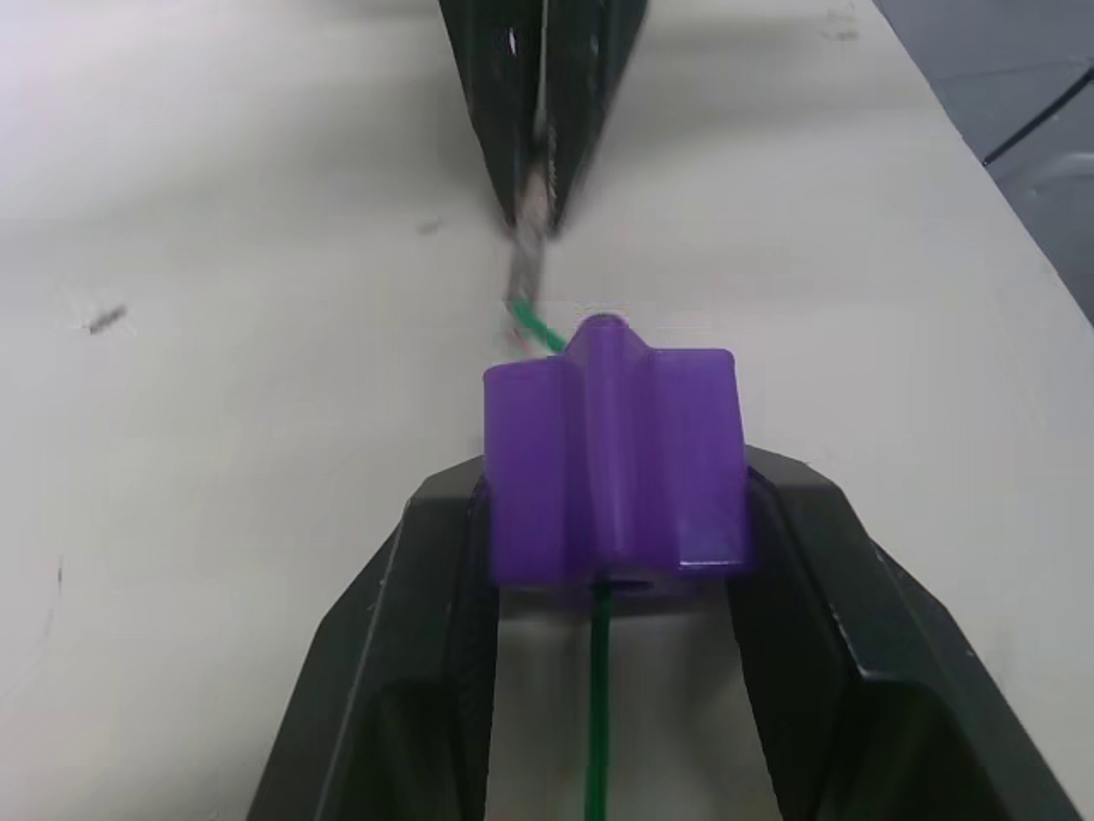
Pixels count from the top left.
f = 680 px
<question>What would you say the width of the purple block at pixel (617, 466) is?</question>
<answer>3.1 centimeters</answer>
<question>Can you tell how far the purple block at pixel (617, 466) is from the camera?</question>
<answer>7.3 centimeters</answer>
